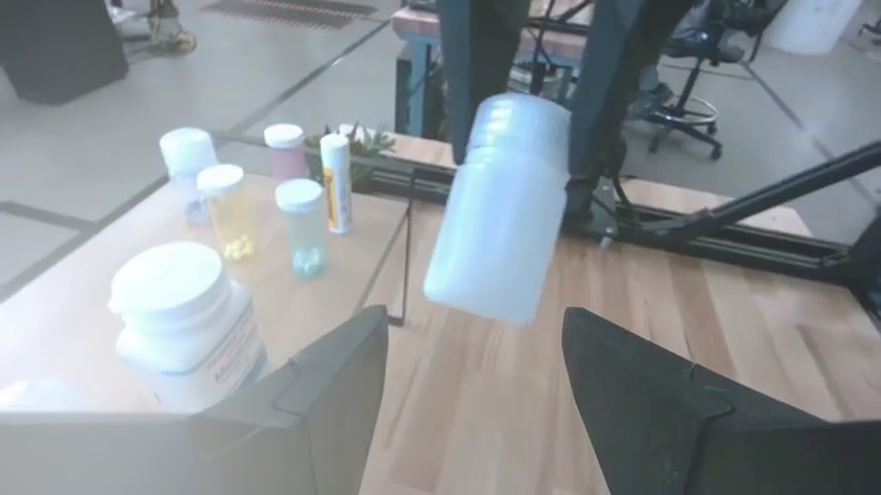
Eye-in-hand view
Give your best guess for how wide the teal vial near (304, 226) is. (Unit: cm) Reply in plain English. 2.3cm or so.
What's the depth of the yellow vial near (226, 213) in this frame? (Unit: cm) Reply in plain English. About 28.4cm from the camera.
